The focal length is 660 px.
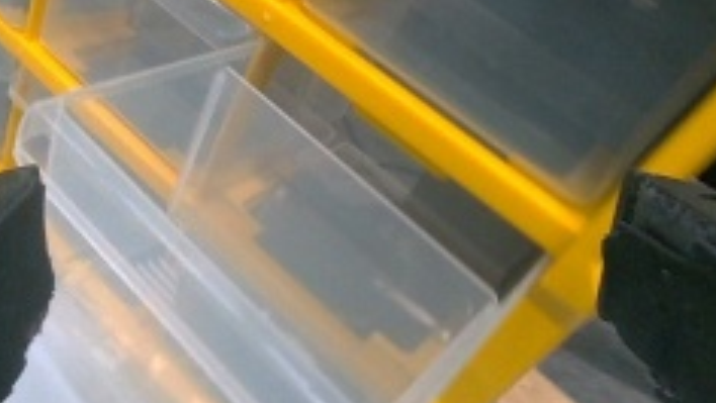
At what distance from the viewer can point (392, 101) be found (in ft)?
0.689

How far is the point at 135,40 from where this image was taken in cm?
26.8

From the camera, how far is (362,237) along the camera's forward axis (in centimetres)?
20.9

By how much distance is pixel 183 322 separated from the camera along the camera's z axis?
5.88 inches

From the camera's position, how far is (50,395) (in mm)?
304

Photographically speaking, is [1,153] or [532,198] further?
[1,153]

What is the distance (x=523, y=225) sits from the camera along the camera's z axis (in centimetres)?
20.2

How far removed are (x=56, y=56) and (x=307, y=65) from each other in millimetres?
150

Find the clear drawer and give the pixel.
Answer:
(253, 259)

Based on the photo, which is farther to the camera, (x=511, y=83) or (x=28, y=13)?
(x=28, y=13)

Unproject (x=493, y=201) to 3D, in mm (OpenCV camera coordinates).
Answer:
(39, 0, 204)

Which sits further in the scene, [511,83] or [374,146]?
[374,146]

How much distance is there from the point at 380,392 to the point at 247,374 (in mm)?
97

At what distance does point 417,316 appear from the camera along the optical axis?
8.19 inches

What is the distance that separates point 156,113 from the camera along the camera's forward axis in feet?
0.657

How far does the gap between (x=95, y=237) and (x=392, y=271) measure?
0.091 metres

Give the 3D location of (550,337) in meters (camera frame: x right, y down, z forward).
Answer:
(0.056, 0.040, 0.209)

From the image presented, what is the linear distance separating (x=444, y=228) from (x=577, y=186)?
43 millimetres
